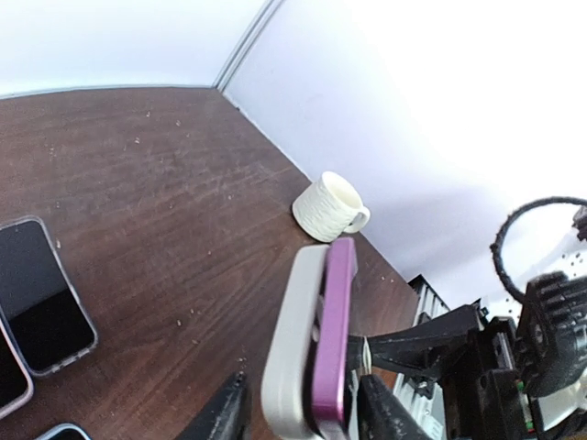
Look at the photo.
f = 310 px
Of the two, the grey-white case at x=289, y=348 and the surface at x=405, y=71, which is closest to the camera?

The grey-white case at x=289, y=348.

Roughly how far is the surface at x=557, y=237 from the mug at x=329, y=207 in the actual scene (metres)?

Approx. 0.518 metres.

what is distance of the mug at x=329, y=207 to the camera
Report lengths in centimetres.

Approx. 49.8 centimetres.

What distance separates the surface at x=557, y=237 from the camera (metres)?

Approx. 0.518 metres.

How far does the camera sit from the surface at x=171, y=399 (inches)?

Approx. 9.2 inches.

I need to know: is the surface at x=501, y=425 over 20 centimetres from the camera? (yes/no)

No.

